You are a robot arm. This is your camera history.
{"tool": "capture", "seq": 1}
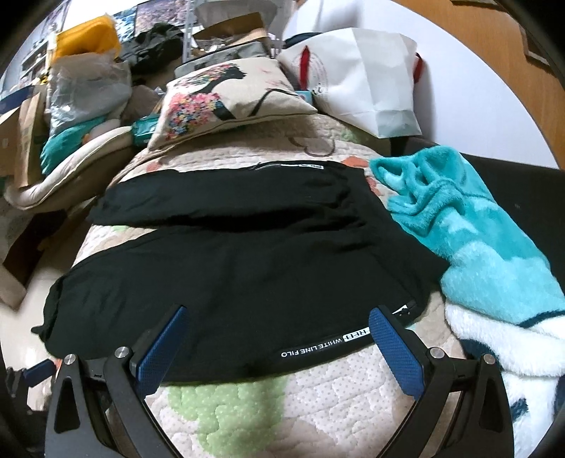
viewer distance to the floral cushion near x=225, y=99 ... 37.9 cm
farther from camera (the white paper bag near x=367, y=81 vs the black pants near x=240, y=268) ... the white paper bag
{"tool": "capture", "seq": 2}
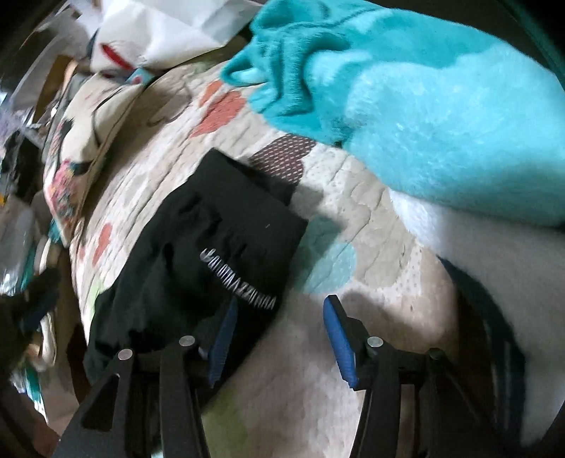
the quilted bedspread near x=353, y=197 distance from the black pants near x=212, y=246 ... 10.9 cm
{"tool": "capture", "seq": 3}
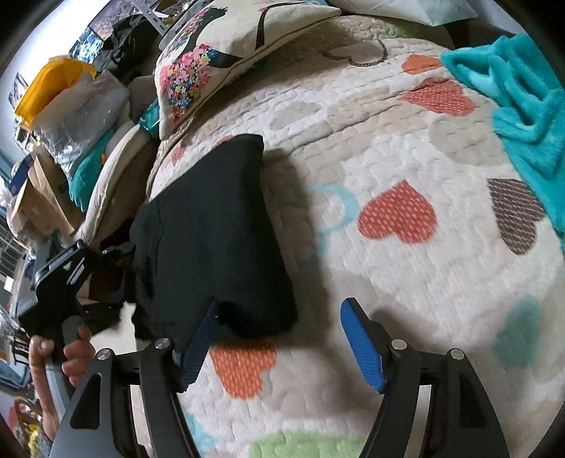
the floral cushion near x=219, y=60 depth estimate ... 23.9 cm
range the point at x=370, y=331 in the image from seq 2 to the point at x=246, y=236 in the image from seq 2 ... 10.1 cm
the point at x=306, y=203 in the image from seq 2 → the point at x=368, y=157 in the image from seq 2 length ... 6.3 cm
